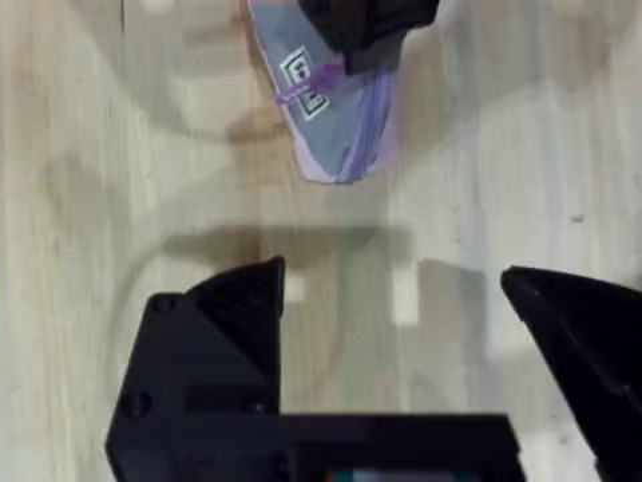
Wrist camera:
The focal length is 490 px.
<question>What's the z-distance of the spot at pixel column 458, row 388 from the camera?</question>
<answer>approx. 34.5 cm</answer>
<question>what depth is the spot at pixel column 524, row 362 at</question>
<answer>approx. 34.8 cm</answer>
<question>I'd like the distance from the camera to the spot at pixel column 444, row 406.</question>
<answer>approx. 34.4 cm</answer>
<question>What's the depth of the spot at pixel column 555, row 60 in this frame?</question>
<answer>approx. 36.1 cm</answer>
